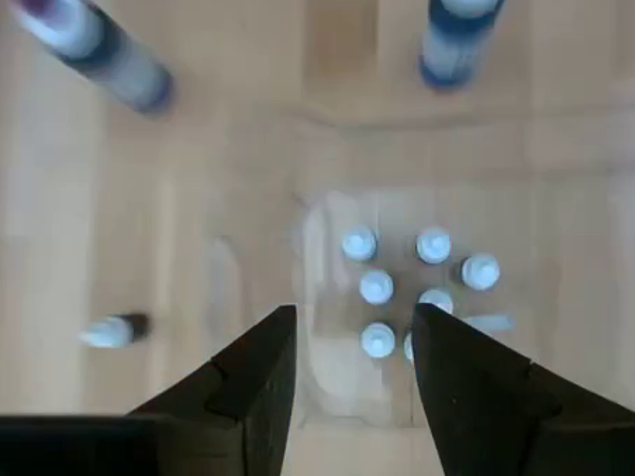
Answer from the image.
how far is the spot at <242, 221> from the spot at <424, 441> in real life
6.7 inches
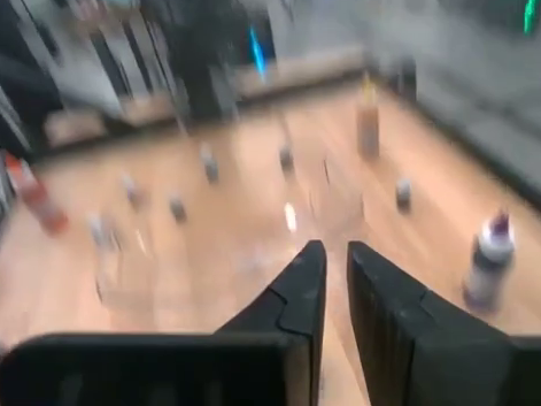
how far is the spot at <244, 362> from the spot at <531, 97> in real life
104.9 inches
